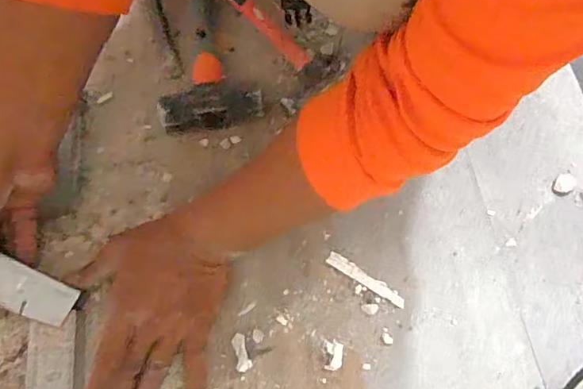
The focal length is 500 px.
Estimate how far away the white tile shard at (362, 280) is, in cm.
47.3
